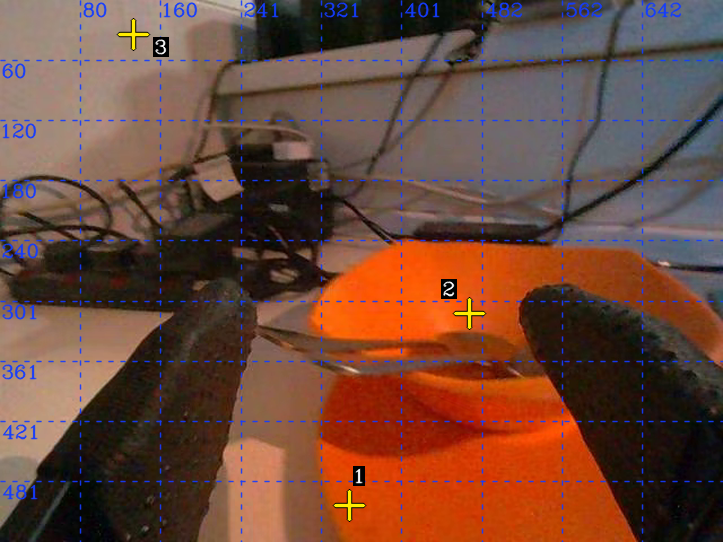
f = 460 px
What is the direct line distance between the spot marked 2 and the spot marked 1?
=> Approximately 163 mm
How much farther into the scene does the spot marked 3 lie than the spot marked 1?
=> Approximately 423 mm
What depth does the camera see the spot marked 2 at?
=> Approximately 307 mm
